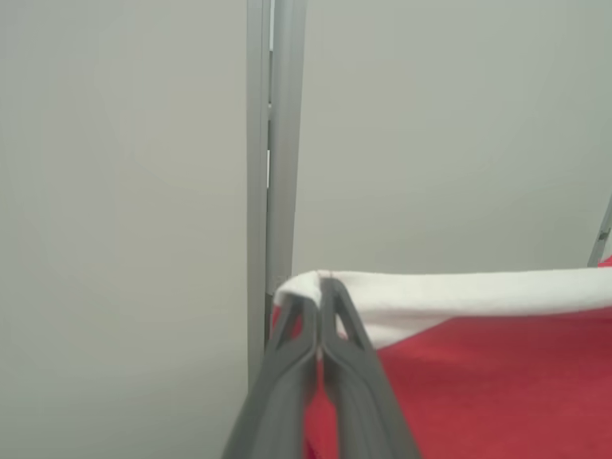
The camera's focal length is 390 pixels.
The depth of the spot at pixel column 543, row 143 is 76.8cm.
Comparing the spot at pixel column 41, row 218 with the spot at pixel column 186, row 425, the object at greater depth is the spot at pixel column 186, row 425.
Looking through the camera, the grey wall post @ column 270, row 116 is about 52.2cm away.
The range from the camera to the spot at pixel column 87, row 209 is 42.3cm.
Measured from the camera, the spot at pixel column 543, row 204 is 81.8cm away.
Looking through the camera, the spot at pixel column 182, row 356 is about 52.6cm away.
